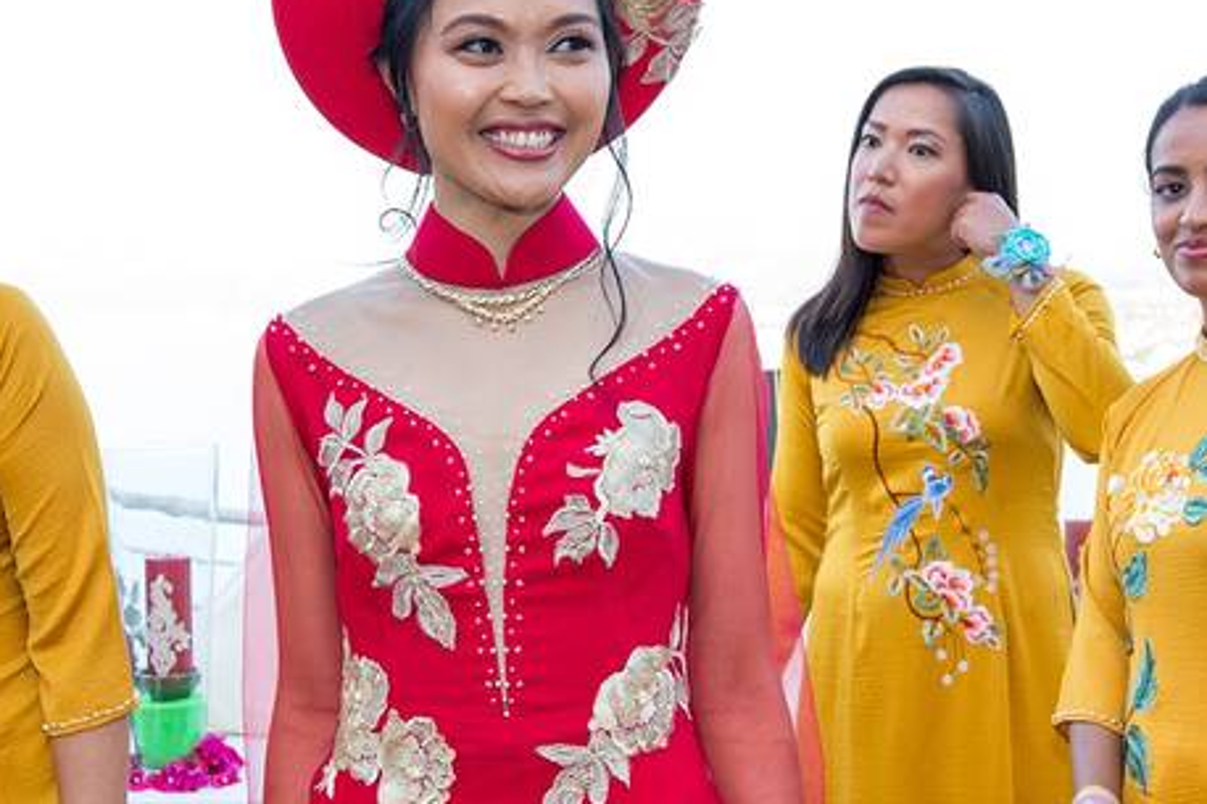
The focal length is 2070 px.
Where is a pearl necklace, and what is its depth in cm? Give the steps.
Position in the image: (499, 299)
Edges: (417, 286), (599, 257)
Span in the image = sqrt((599 - 417)**2 + (286 - 257)**2) = 184 px
True span ~ 12.4 cm
Depth = focal length * true span / span in the image = 2070 * 12.4 / 184 = 139.5 cm
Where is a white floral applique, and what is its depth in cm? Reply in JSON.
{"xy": [407, 784], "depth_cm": 133.3}
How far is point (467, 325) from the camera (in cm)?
139.5
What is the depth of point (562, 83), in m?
1.316
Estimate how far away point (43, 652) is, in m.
1.608
